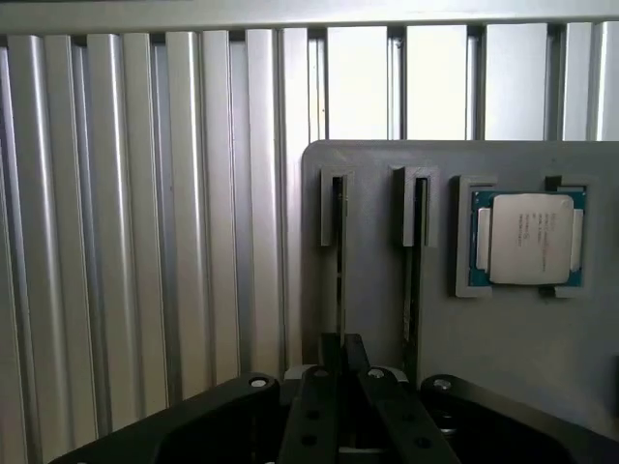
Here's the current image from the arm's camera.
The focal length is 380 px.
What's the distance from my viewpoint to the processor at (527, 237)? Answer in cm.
Approx. 17.3 cm.
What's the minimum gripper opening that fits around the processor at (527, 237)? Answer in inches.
Approx. 2.0 in.
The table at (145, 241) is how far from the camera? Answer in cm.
Approx. 19.8 cm.
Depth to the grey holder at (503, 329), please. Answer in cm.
Approx. 19.1 cm.
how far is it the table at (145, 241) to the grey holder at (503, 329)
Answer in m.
Approx. 0.189 m.
